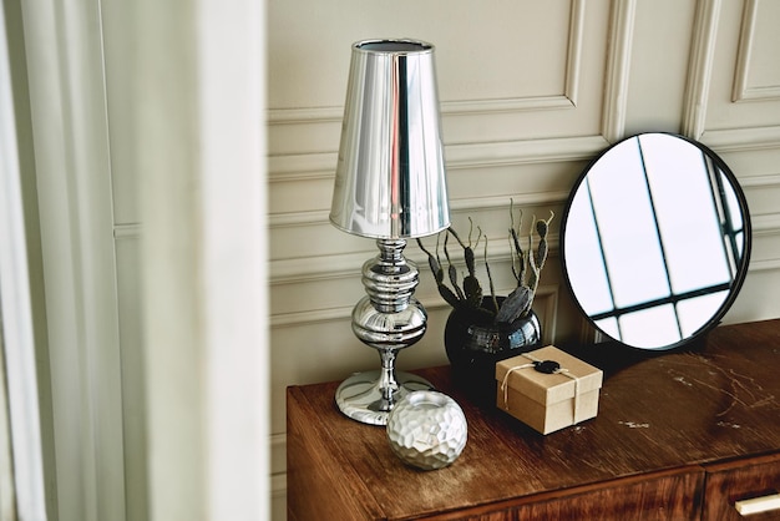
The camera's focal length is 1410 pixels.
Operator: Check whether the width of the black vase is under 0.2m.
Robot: yes
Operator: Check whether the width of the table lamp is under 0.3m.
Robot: yes
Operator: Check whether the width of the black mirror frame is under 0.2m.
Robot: no
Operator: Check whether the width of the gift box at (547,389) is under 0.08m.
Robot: no
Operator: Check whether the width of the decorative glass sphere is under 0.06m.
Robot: no
